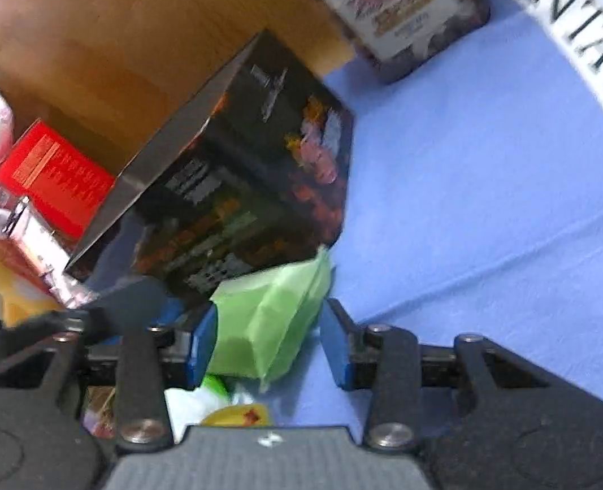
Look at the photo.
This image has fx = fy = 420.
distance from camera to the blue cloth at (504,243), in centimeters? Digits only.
12.9

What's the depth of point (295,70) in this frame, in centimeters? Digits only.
23.5

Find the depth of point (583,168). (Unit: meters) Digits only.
0.116

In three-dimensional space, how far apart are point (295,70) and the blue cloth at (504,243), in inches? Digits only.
6.4

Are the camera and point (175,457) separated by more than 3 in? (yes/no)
No.

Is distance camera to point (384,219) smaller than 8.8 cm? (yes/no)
No.

